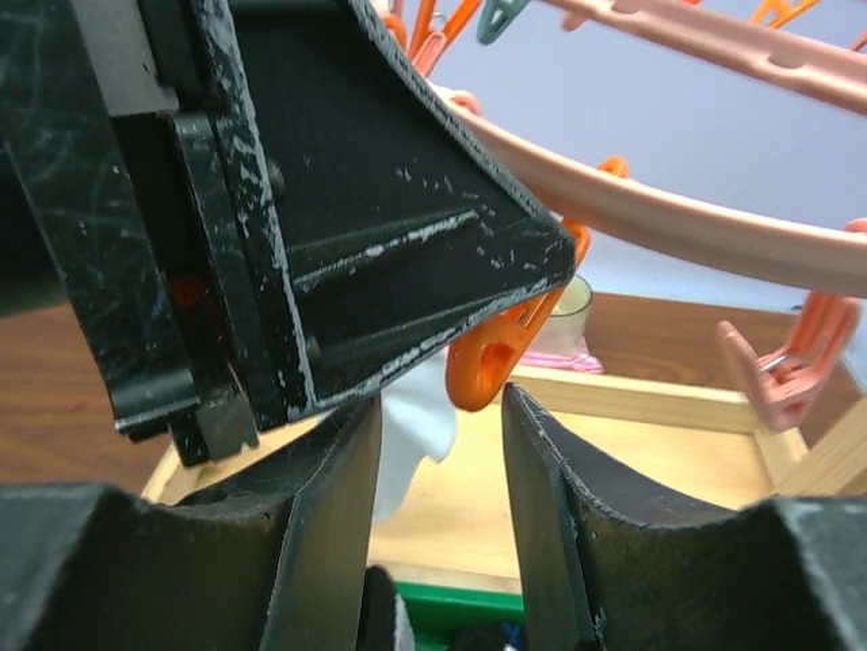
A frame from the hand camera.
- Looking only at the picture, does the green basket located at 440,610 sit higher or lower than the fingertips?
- Lower
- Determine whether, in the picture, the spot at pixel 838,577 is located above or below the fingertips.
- Below
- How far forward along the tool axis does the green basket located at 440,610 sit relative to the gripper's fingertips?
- 0.5 centimetres
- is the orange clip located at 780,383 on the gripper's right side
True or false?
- True
